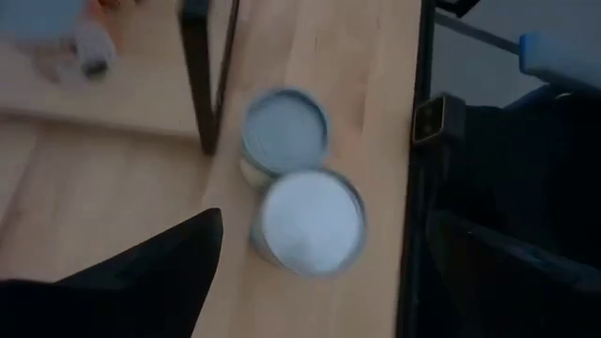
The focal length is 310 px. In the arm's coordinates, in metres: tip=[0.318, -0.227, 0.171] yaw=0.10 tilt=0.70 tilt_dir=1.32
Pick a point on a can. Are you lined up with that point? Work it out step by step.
Can: pixel (307, 228)
Where the gripper would land if it went straight down: (282, 242)
Gap right in the image ≈ 0.016 m
Gap up in the image ≈ 0.008 m
Image right, in the arm's axes = (cos(yaw), sin(yaw)) = (cos(0.10), sin(0.10)) = (0.995, 0.100)
Image up, in the arm's axes = (-sin(yaw), cos(yaw)) = (-0.100, 0.995)
Move = gap right * image right + gap up * image up = 0.016 * (0.995, 0.100) + 0.008 * (-0.100, 0.995) = (0.015, 0.010) m
Goal = tip + move = (0.318, -0.227) + (0.015, 0.010) = (0.333, -0.217) m
Distance to move = sqrt(0.015^2 + 0.010^2) = 0.018 m
Lined up (within 0.02 m)? 0.018 < 0.02, so yes
